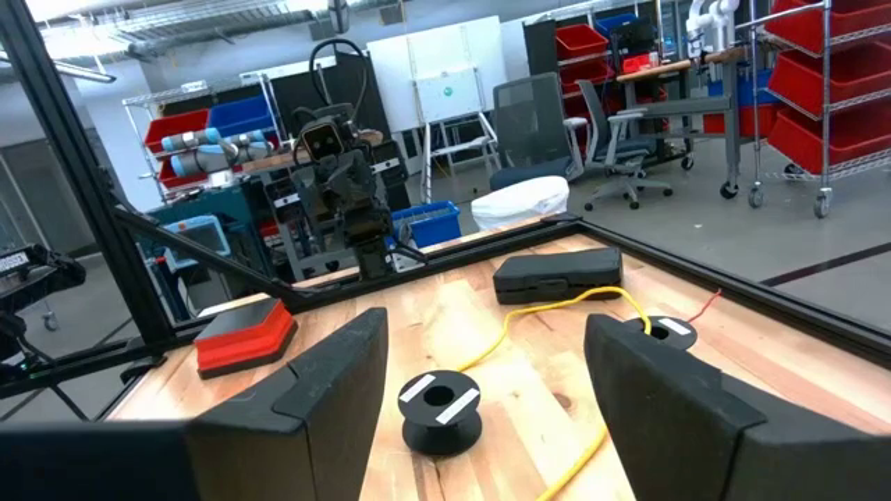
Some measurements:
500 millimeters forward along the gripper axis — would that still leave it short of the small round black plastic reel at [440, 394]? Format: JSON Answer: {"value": false}
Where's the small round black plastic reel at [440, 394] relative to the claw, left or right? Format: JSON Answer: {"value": "left"}
